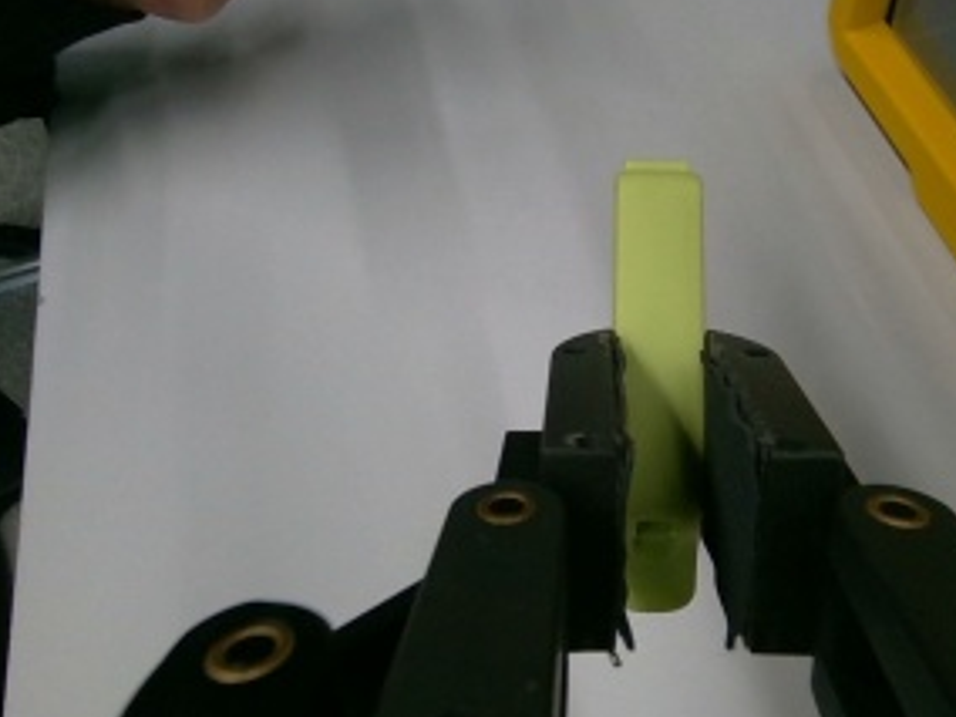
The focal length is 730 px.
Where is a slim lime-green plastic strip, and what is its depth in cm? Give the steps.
Pixel: (658, 193)
Edges: (659, 163), (659, 610)
Apparent span = 610 - 163 = 447 px
Real span ≈ 5.5 cm
Depth = focal length × real span / apparent span = 730 × 5.5 / 447 = 9.0 cm
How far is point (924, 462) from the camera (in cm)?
21.4
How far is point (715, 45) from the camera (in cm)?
30.8
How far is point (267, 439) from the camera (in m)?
0.247
